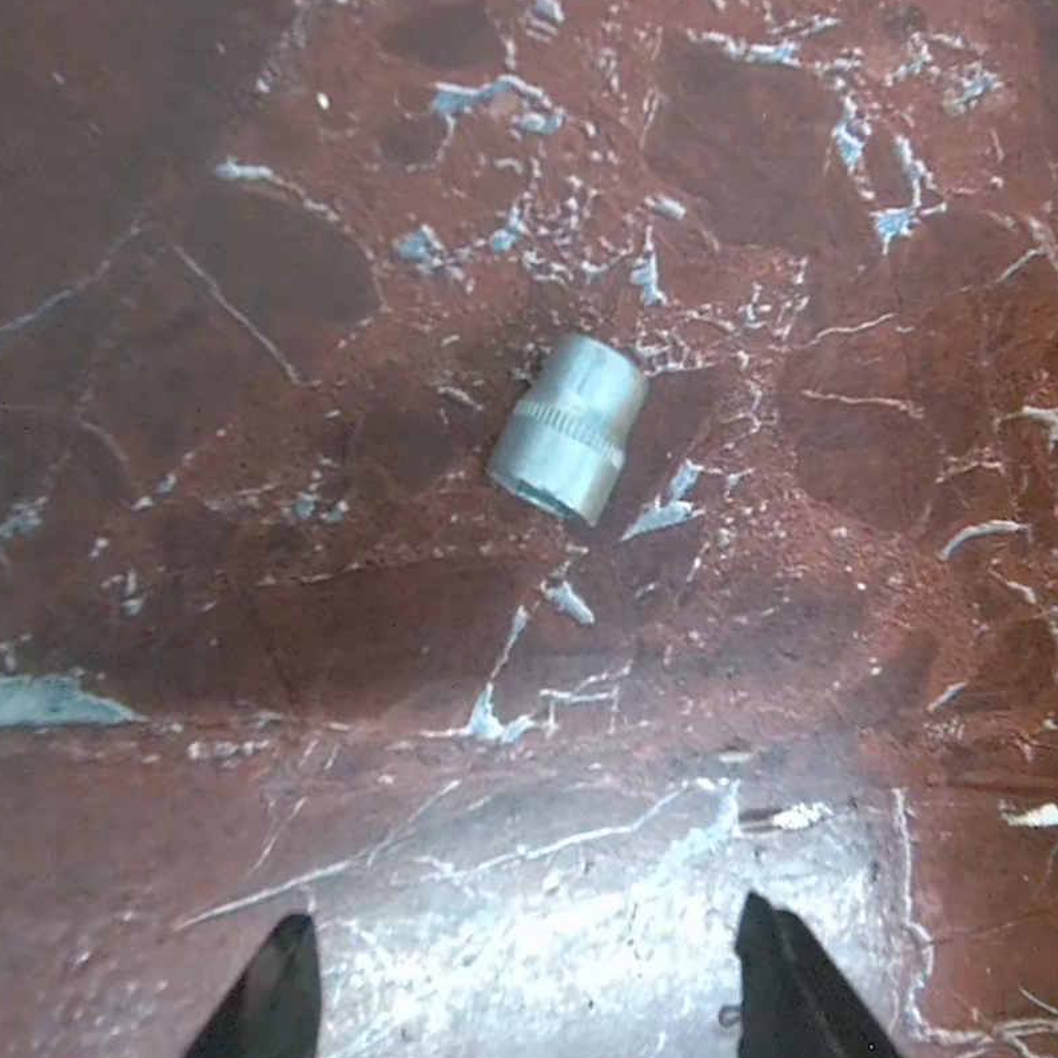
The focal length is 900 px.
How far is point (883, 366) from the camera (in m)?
0.156
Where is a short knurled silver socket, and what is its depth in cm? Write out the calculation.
Pixel: (565, 450)
Endpoints: (518, 398), (626, 452)
Size in the image = √((626 - 518)² + (452 - 398)²) = 121 px
True size ≈ 1.7 cm
Distance = focal length × true size / size in the image = 900 × 1.7 / 121 = 12.6 cm
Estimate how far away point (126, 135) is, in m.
0.130
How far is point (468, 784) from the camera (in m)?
0.143
